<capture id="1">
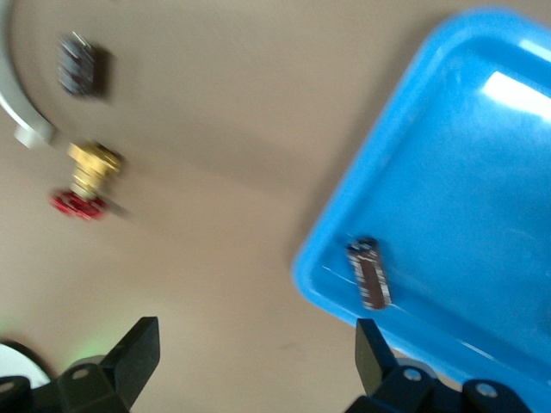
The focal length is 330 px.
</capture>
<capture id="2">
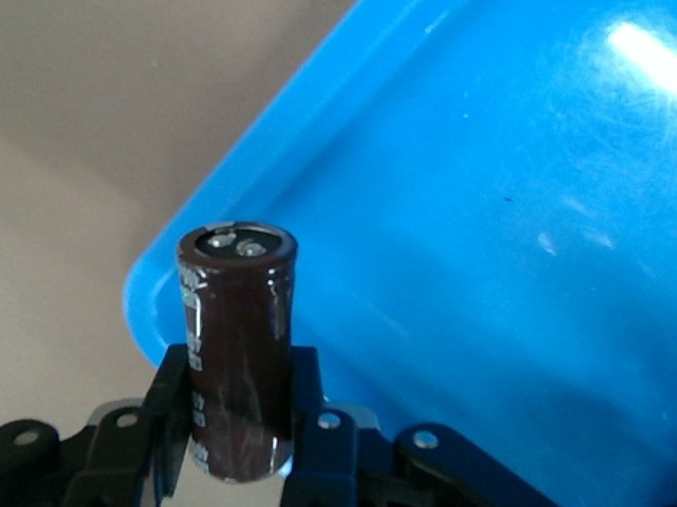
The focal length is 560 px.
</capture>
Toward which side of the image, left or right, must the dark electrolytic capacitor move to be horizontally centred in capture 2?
right
